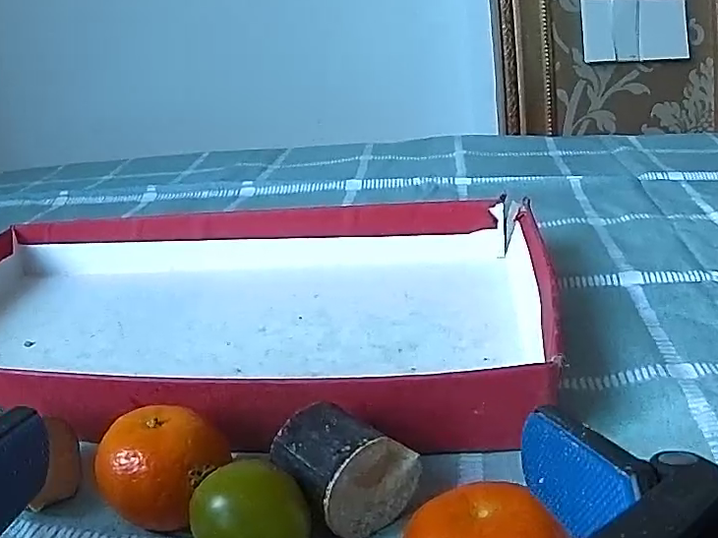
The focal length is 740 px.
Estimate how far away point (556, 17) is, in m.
0.891
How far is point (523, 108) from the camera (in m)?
0.917
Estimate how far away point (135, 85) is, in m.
0.966
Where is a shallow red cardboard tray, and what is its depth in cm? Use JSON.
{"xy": [417, 317], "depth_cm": 35.0}
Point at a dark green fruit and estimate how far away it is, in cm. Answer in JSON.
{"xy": [247, 508], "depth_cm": 19.4}
